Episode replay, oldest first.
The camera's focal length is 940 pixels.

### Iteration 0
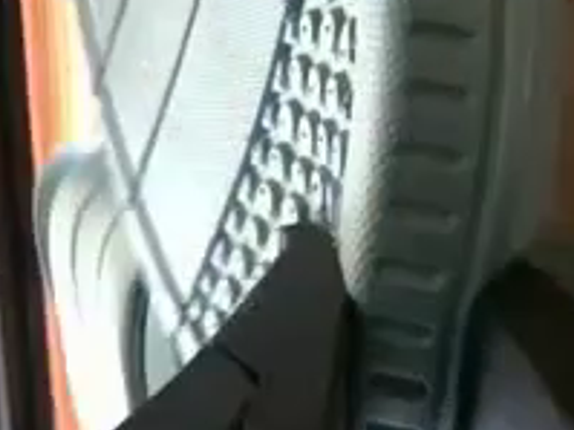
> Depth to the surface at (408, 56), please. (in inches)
3
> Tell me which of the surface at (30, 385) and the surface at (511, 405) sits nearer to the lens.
surface at (511, 405)

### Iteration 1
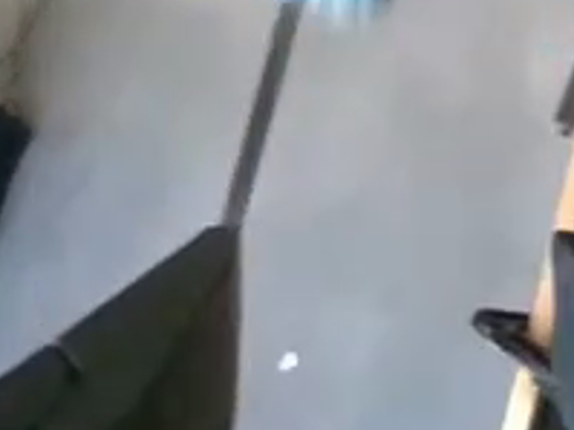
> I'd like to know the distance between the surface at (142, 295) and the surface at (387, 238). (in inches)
72
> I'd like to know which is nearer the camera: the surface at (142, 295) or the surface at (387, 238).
surface at (142, 295)

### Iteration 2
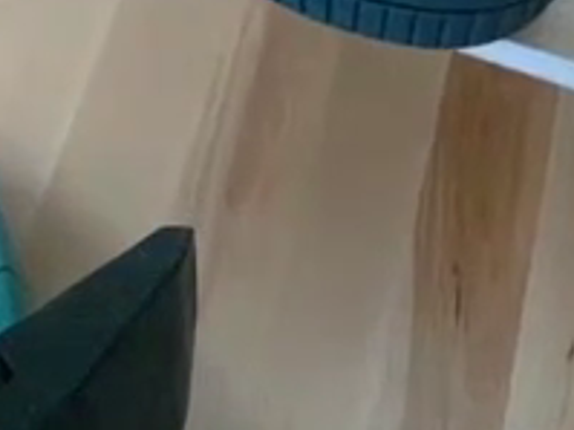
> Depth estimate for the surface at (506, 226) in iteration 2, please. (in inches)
13
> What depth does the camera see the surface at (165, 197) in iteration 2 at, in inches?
14
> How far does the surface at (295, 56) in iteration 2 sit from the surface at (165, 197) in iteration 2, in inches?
3
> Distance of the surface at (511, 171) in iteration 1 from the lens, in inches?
67
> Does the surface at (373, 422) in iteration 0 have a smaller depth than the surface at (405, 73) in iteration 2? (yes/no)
Yes
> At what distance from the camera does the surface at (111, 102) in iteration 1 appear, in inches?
106
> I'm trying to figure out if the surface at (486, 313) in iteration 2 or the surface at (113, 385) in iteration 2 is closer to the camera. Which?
surface at (113, 385) in iteration 2
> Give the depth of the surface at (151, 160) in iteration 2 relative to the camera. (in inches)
14
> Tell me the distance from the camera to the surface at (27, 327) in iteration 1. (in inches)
110
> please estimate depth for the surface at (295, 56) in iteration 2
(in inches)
14
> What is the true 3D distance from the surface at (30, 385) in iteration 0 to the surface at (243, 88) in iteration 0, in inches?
11
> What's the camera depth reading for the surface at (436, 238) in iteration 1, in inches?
71
